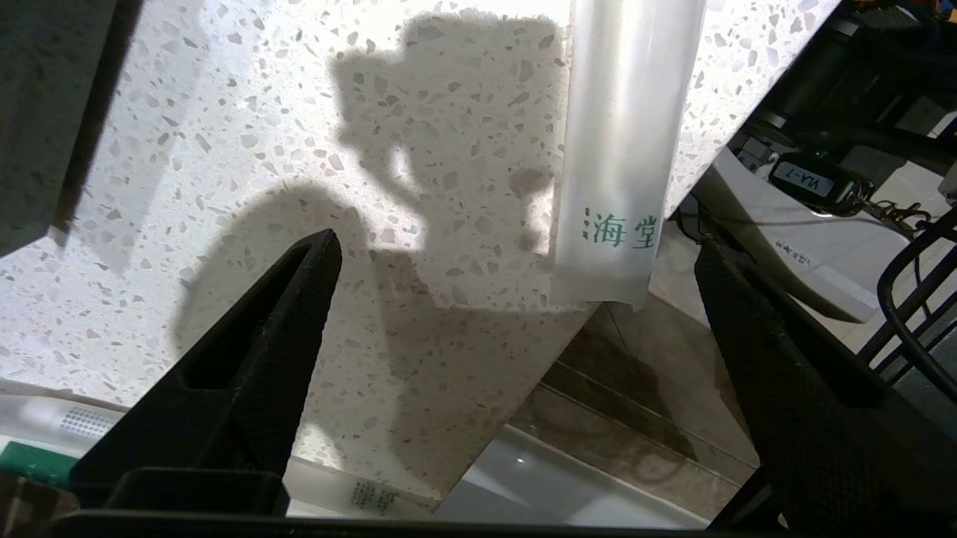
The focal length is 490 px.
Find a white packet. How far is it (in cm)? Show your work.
Pixel: (636, 34)
Opposite edges: (565, 144), (674, 154)
Size in pixels = √((674 − 565)² + (154 − 144)²) = 109 px
True size ≈ 2.9 cm
Distance = focal length × true size ÷ size in pixels = 490 × 2.9 ÷ 109 = 13.0 cm
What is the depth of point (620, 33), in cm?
12.2
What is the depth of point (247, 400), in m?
0.077
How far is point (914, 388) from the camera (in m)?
0.205
